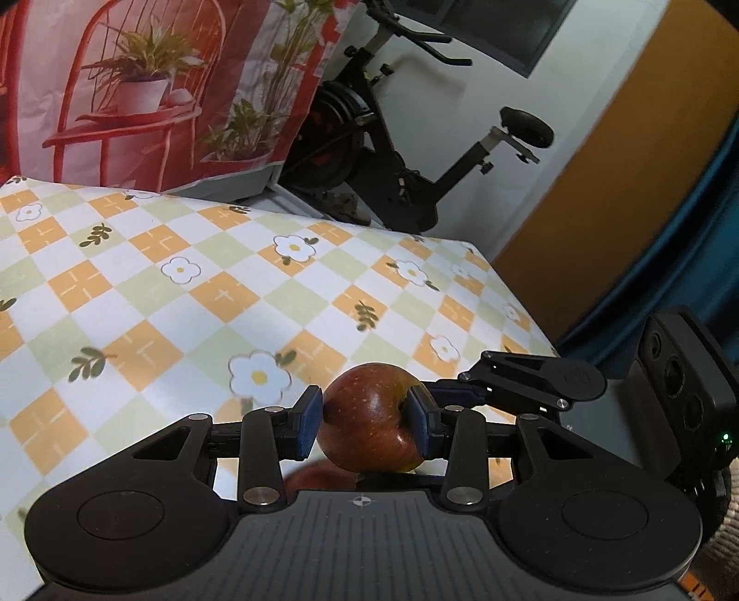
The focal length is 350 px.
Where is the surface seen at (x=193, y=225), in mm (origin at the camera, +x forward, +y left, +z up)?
(384, 210, 107)

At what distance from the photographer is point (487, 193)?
1.368m

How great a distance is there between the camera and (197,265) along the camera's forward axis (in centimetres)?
34.5

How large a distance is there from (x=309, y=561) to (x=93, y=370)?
0.890 ft

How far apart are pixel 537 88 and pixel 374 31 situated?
68.7 centimetres

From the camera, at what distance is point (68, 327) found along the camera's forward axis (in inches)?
8.78

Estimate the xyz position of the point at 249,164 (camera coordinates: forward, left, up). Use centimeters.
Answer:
(110.6, 40.2, 52.6)

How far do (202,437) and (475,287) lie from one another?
0.550 metres

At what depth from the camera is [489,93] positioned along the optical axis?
114.9 cm

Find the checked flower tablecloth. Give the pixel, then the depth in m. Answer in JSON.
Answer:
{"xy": [185, 301], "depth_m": 0.306}

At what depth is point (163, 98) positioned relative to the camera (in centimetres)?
61.1

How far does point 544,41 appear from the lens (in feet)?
3.227

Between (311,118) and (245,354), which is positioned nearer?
(245,354)

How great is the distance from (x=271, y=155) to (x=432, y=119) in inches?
27.43

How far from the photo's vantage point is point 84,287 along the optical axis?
0.834 ft

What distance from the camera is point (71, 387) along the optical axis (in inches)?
7.68

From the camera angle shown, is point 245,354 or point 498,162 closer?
point 245,354

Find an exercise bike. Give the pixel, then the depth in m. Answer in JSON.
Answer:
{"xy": [408, 199], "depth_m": 1.251}

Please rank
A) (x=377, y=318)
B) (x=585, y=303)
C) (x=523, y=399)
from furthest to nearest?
(x=585, y=303) > (x=377, y=318) > (x=523, y=399)

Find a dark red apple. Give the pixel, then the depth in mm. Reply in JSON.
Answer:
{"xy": [370, 419], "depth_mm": 147}
